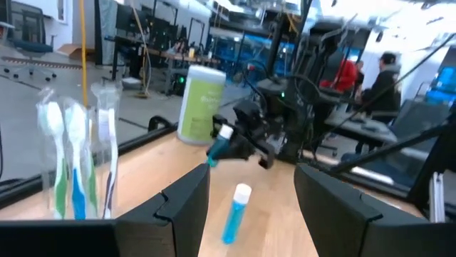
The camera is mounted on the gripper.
- How far forward must the end effector still travel before its fingertips draw level with the small blue bottle at (243, 192)? Don't use digits.
- eighteen centimetres
- Forward gap along the gripper's pointing direction between gripper tips and the toothbrush at (75, 113)? Don't use digits.
- twelve centimetres
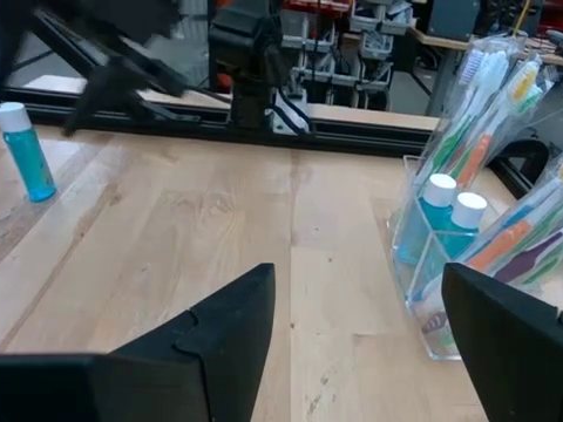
- How far forward must the end effector still travel before its fingertips draw level with the blue bottle at (19, 134)? Don't use digits.
- twenty-four centimetres
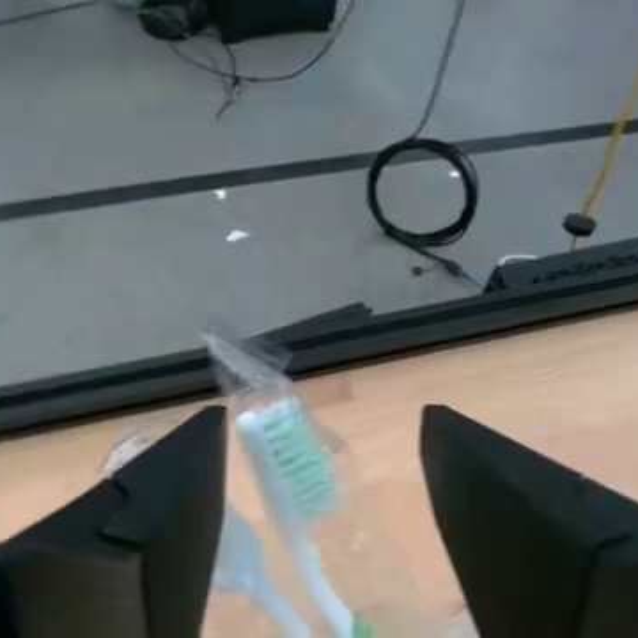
- How far forward must the end effector still travel before its fingertips draw level with the toothbrush at (241, 576)? Don't use digits.
- nine centimetres
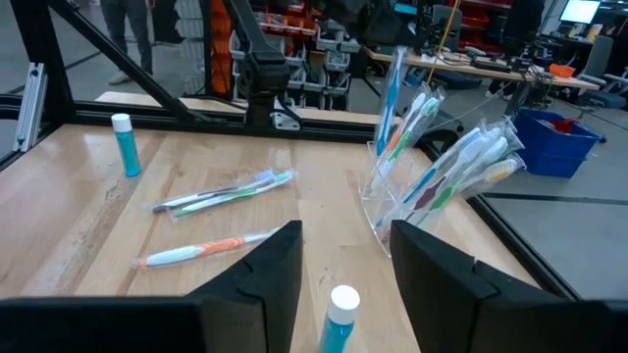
- How far forward must the end effector still travel before its fingertips draw level with the white-capped blue bottle at (345, 297)? Don't use digits.
- ten centimetres
